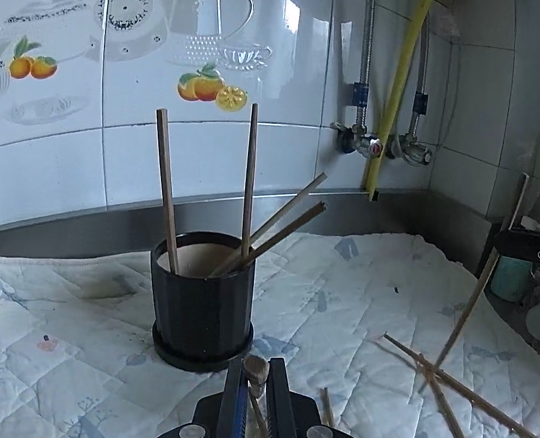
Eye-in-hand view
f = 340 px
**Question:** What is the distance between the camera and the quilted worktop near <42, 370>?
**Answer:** approximately 266 millimeters

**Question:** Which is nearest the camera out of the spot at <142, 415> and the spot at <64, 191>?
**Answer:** the spot at <142, 415>

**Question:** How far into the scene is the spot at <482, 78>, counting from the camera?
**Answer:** approximately 550 millimeters

